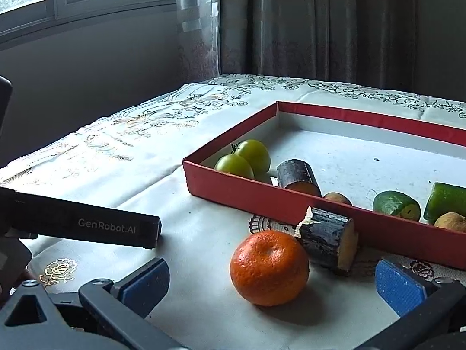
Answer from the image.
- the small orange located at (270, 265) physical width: 4 centimeters
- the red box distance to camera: 39 centimeters
